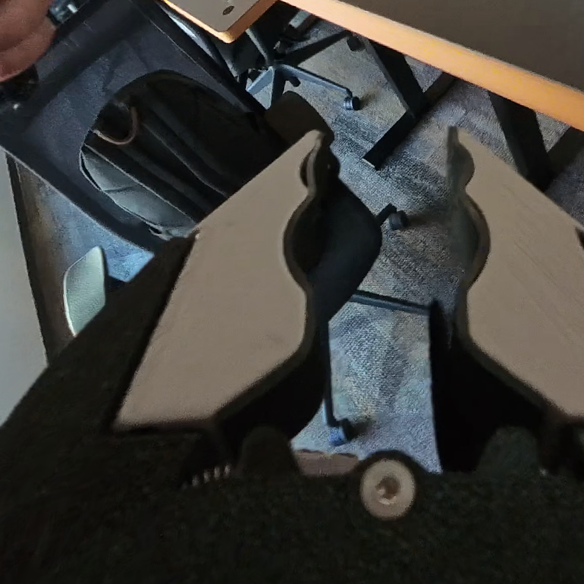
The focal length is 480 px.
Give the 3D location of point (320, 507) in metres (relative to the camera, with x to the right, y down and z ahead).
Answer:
(0.004, 0.021, 0.057)

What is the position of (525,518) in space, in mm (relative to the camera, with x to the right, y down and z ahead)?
(24, 23, 52)

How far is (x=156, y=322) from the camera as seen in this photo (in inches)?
3.33

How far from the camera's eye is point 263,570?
5.4cm

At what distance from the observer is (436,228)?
56.98 inches

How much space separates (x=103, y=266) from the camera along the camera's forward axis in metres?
1.091

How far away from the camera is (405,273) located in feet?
4.799

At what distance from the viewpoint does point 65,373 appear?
81 mm

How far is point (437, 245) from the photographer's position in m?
1.421

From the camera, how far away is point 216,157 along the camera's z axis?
944 millimetres

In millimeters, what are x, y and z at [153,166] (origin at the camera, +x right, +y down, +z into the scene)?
(-246, -241, 930)

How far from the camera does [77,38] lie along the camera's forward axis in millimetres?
1025
